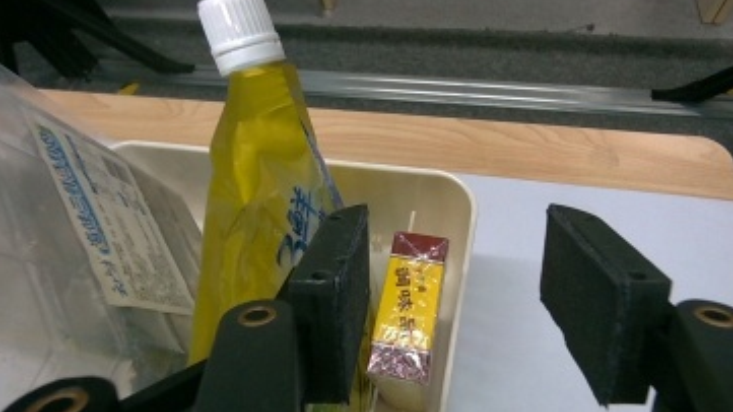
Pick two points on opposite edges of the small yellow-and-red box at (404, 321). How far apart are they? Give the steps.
Actual span ≈ 2.2 cm
Endpoints: (377, 317), (435, 326)
Apparent span = sqrt((435 - 377)^2 + (326 - 317)^2) = 59 px
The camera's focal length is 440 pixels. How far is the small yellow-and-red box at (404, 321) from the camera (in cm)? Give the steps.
Distance from the camera = focal length * actual span / apparent span = 440 * 2.2 / 59 = 16.4 cm
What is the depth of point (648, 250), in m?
0.303
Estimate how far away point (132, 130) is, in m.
0.420
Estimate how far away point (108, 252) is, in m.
0.164
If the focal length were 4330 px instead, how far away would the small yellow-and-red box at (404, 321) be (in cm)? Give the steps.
Distance from the camera = focal length * actual span / apparent span = 4330 * 2.2 / 59 = 161.5 cm
